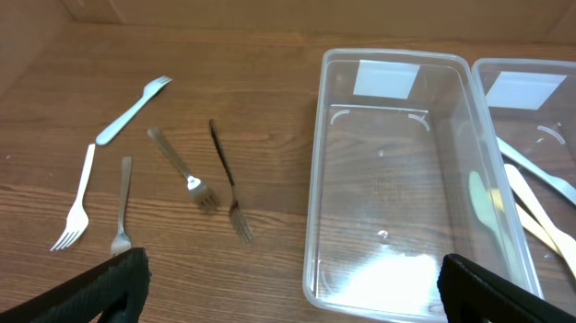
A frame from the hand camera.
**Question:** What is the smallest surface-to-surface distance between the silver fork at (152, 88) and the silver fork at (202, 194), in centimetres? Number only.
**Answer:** 4.0

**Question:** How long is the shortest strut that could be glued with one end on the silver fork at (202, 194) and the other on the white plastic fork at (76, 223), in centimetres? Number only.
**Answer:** 7.2

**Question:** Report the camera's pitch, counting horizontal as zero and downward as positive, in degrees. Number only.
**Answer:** 58

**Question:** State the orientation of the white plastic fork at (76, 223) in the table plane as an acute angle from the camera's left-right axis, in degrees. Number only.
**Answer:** 87

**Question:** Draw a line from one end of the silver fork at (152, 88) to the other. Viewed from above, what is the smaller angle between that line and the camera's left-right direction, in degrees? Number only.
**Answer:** 62

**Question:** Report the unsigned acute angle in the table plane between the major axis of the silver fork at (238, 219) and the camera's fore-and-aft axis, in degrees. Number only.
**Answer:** 18

